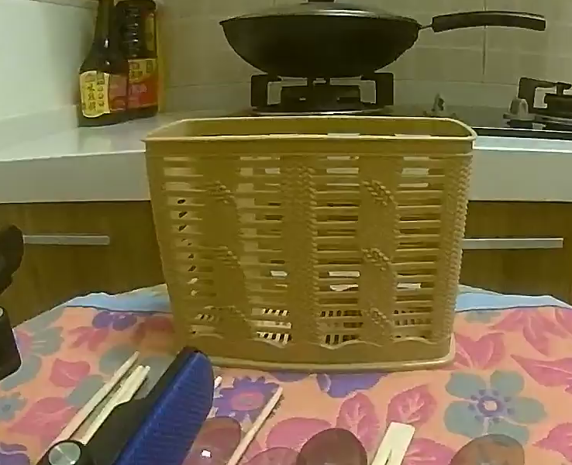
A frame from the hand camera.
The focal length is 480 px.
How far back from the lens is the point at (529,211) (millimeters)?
The point at (529,211) sits about 415 mm away.

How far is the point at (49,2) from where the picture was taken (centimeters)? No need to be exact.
Estimated at 72 cm.

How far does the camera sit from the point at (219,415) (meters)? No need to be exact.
0.26 m.

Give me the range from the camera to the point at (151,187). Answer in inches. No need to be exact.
Approximately 11 in.

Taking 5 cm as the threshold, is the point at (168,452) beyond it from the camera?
Yes

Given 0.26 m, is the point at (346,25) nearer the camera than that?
No

